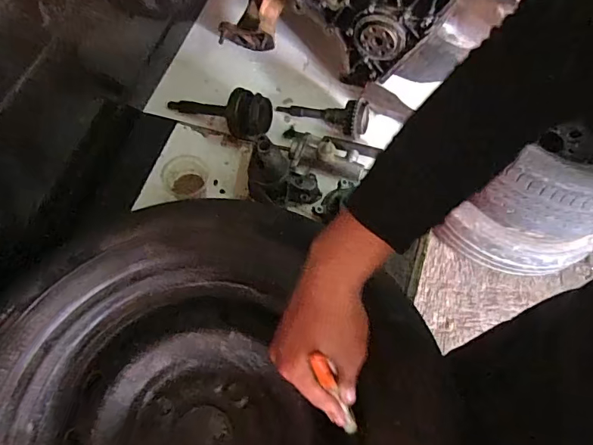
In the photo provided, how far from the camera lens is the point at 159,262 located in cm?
52.1

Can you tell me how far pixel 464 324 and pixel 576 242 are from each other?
1.218 feet

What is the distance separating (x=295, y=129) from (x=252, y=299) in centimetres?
34.9

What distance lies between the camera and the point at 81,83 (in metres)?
0.778

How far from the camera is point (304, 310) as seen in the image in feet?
1.273

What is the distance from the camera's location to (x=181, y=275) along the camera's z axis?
0.536m

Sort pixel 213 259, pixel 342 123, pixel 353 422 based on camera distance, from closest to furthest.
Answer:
pixel 353 422 < pixel 213 259 < pixel 342 123

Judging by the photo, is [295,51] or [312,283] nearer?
[312,283]

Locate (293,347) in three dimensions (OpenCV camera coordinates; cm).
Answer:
(-0.3, 10.7, 39.2)

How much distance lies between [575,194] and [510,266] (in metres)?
0.368

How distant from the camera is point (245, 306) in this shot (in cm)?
56.5

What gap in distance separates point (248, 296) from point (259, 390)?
110 millimetres

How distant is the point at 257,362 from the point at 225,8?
2.378ft

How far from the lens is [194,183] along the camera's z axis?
0.707m

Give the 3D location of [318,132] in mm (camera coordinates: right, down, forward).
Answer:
(38, -159, 810)

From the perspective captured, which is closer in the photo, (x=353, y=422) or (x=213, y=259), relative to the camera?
(x=353, y=422)

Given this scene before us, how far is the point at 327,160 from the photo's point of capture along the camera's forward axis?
74.4 centimetres

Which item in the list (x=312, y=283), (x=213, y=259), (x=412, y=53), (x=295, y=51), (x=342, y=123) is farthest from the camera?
(x=295, y=51)

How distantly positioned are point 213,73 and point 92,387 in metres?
0.593

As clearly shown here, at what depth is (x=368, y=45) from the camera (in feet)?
2.427

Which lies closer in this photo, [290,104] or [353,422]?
[353,422]

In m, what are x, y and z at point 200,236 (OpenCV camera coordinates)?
(-0.111, 0.016, 0.529)

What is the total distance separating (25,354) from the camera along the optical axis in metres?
0.476
